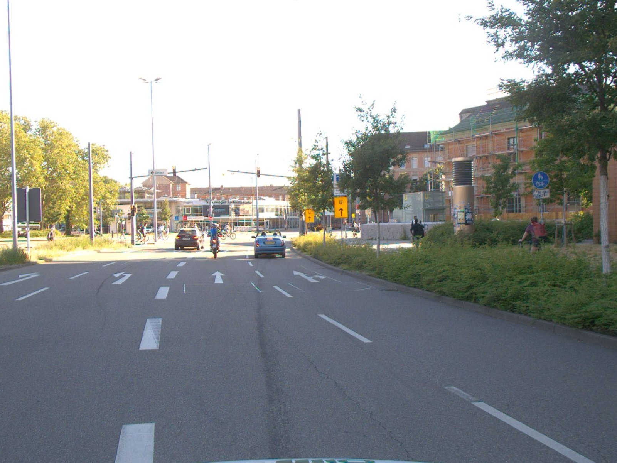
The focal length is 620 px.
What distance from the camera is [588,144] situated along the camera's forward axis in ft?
31.5

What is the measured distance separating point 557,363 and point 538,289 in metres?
2.79

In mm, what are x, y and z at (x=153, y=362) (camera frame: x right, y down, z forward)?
(-1805, 1454, 7218)

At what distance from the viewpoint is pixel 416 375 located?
22.0 ft

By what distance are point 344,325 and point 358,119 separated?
11.8 metres

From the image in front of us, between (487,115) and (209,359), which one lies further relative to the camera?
(487,115)

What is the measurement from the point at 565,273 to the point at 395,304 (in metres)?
3.60

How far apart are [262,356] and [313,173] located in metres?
24.7

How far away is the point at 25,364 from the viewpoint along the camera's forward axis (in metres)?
7.09

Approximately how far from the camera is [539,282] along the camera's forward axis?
10.7m

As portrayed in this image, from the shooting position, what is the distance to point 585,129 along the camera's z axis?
28.7ft

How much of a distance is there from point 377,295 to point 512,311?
419cm

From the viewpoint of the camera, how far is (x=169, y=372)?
6.71 meters

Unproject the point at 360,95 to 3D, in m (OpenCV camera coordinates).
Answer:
(1.71, -4.27, 20.58)

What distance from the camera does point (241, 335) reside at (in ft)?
29.9

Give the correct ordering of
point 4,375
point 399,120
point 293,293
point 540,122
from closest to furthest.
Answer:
point 4,375, point 540,122, point 293,293, point 399,120

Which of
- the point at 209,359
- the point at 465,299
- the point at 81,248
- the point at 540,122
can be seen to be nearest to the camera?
the point at 209,359

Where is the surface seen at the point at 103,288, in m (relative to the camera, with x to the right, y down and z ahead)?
(-5.43, 1.43, 16.38)

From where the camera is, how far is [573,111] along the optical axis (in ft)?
29.2

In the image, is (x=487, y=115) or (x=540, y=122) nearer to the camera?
(x=540, y=122)

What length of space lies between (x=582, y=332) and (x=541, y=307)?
1.16m

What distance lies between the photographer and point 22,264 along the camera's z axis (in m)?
24.5

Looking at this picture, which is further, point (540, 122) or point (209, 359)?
point (540, 122)
